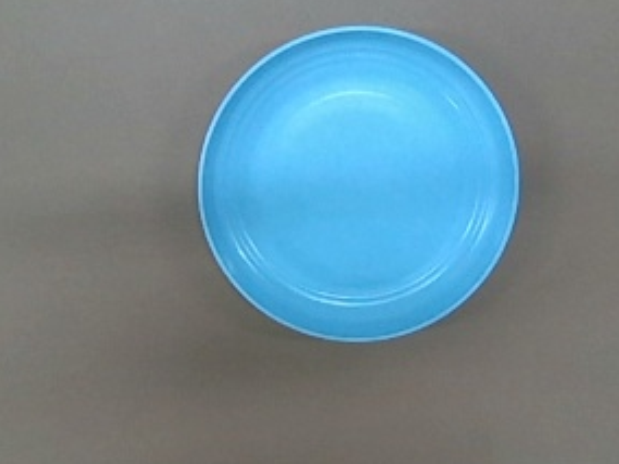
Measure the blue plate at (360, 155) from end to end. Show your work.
True size ≈ 19.7 cm
Edge pixels: (199, 184), (517, 184)
Size in the image = 517 - 199 = 318 px
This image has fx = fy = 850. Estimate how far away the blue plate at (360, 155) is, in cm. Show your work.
Depth = focal length · true size / size in the image = 850 · 19.7 / 318 = 52.7 cm
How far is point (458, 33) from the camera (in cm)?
51.7
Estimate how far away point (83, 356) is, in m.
0.575
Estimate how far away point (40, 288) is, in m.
0.560
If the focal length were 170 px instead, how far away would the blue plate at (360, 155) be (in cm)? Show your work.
Depth = focal length · true size / size in the image = 170 · 19.7 / 318 = 10.5 cm
